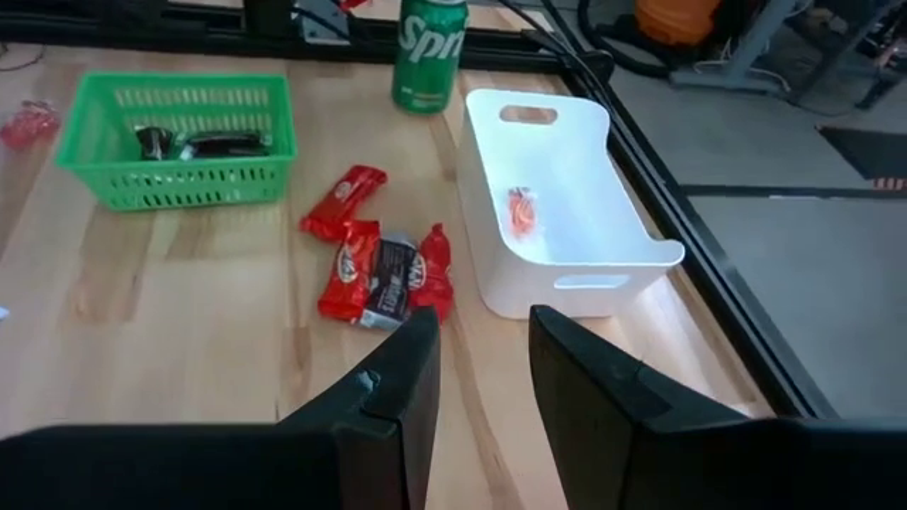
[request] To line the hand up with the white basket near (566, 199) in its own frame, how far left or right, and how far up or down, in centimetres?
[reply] Right: 10.2 cm, then down: 5.6 cm.
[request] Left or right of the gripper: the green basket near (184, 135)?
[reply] Left.
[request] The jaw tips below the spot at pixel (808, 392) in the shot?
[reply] No.
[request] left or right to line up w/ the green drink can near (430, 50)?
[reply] Left.
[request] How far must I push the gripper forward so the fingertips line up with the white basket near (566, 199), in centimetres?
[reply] ~34.6 cm.
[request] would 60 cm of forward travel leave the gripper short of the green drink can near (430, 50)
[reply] No.
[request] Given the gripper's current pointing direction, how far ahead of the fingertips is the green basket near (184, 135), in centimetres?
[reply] ~31.3 cm.
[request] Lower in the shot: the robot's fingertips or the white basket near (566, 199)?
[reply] The robot's fingertips.
